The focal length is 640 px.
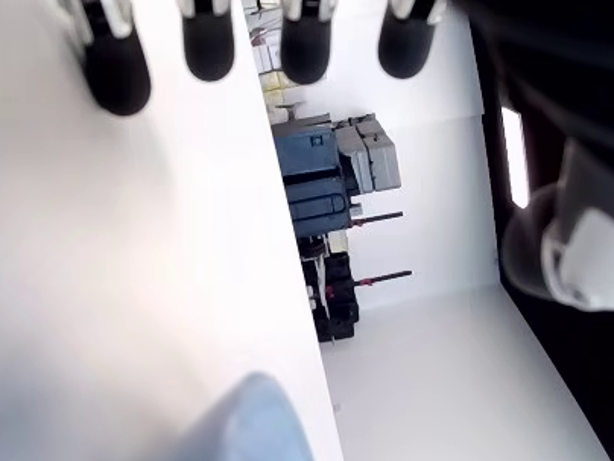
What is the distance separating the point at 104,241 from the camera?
12.8 cm

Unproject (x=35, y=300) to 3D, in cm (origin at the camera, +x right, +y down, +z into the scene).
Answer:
(-4.4, 1.1, 9.5)

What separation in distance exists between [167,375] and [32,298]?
6.4cm

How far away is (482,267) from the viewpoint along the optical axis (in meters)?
4.312

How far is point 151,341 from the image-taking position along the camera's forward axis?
0.476 ft

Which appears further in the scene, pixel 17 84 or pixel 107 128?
pixel 107 128

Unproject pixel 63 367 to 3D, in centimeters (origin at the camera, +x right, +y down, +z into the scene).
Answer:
(-4.1, 2.3, 10.0)

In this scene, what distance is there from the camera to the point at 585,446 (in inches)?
120.76

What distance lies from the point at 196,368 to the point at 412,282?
4318mm

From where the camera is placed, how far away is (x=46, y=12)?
0.370 ft

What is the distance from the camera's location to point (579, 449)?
306.5cm

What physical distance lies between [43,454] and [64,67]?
3.00 inches

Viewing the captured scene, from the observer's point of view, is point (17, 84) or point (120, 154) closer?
point (17, 84)

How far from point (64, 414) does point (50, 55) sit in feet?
0.224

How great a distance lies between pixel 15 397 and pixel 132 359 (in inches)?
1.93

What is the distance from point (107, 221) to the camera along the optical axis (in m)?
0.131

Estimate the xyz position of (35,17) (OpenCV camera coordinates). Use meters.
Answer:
(-0.052, -0.042, 0.108)

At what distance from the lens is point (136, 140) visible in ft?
0.530

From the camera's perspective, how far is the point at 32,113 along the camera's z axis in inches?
4.07

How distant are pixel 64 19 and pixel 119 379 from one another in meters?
0.077
